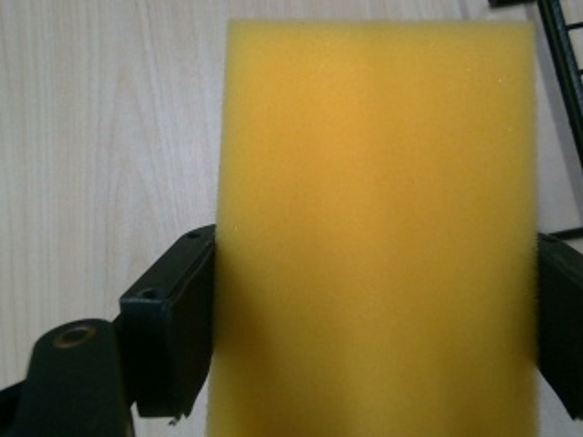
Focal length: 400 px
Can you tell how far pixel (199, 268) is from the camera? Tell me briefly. 73mm.
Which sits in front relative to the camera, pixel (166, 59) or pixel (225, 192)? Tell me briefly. Closer: pixel (225, 192)
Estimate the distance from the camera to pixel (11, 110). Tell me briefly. Depth: 200mm.
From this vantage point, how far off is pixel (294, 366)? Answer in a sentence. I'd estimate 74mm.
